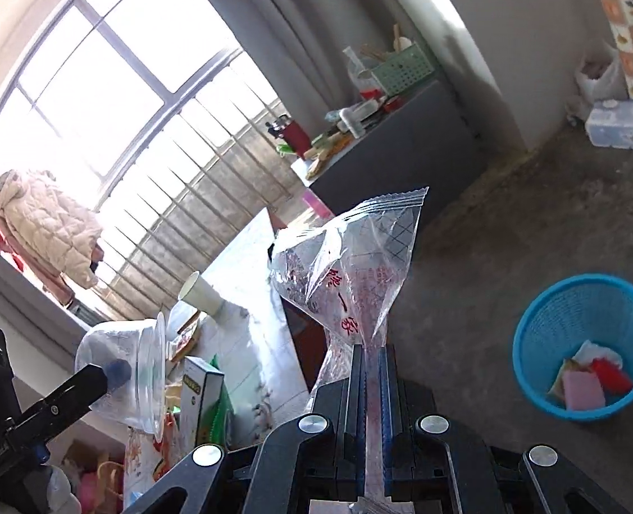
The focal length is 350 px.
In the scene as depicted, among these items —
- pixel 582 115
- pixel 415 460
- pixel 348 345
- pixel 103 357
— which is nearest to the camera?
pixel 415 460

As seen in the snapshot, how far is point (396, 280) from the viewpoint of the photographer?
0.126 m

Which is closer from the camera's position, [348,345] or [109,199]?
[348,345]

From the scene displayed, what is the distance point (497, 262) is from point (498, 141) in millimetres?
582

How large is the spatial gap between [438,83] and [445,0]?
0.938ft

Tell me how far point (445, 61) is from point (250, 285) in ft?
3.355

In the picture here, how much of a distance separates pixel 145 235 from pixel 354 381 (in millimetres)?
2546

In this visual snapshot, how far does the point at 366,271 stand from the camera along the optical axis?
12.9 cm

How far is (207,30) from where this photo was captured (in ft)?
6.211

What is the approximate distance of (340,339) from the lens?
0.131 meters

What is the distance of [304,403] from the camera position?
1.205 feet

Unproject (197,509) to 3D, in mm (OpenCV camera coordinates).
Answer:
(-25, 47, 50)

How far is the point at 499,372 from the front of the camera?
2.187ft

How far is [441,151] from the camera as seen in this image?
1064 mm

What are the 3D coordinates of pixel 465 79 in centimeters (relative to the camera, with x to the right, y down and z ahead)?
(50.0, -64.2, 102.4)

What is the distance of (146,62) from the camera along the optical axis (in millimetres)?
1887

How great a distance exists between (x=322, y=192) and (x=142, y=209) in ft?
5.614

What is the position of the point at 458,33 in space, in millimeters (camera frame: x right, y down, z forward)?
(408, -715, 851)

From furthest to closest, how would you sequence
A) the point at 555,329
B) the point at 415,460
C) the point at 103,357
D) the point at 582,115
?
1. the point at 582,115
2. the point at 555,329
3. the point at 103,357
4. the point at 415,460

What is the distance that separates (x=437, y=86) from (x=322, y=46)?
465 mm

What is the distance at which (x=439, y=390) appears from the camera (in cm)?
74.9

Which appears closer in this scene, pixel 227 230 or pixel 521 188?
pixel 521 188

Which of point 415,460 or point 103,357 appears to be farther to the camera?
point 103,357
